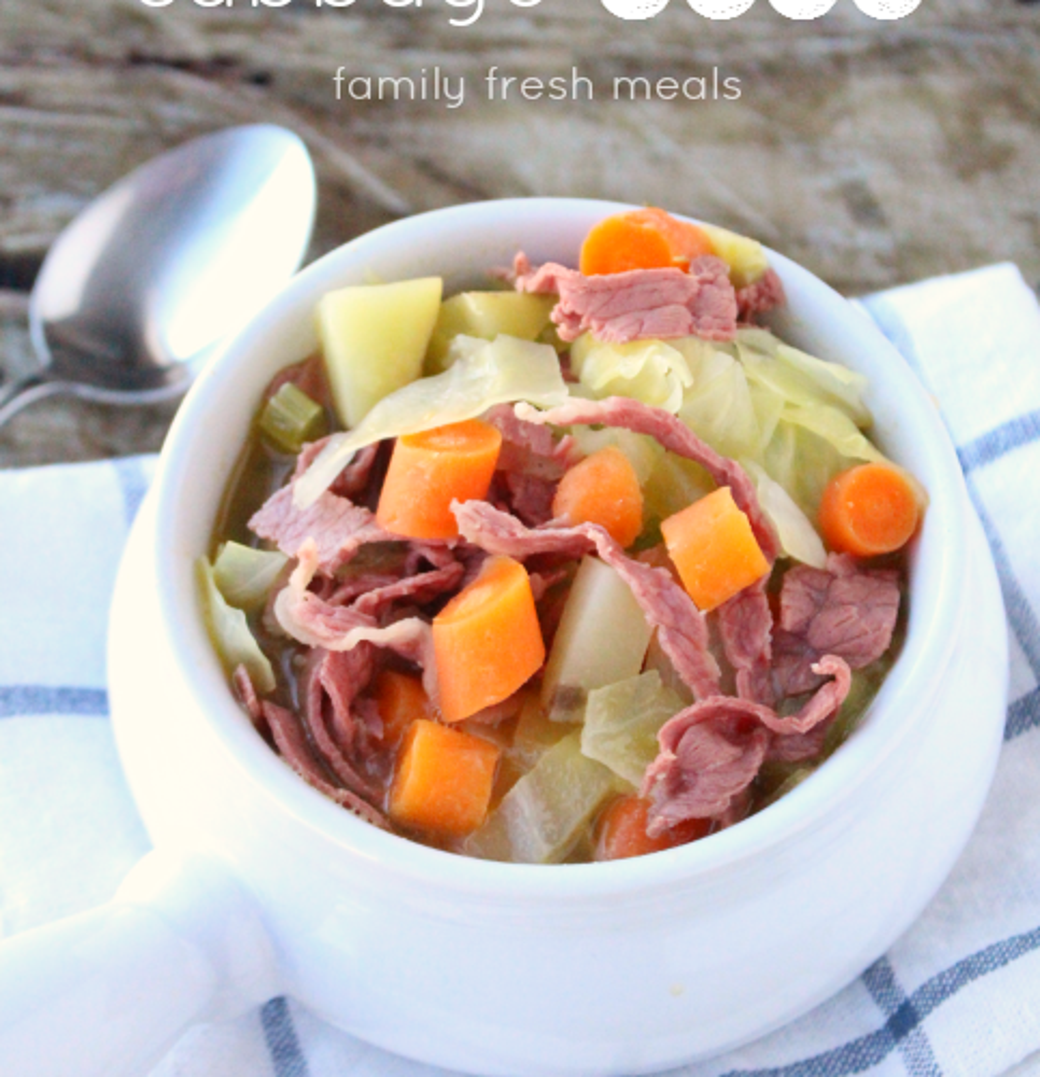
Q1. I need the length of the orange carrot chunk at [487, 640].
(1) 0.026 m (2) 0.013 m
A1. 1

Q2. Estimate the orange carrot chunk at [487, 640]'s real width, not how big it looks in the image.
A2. 0.018 m

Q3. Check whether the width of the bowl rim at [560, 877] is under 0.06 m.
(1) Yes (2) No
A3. 2

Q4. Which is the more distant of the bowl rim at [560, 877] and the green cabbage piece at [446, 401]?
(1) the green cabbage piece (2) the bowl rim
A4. 1

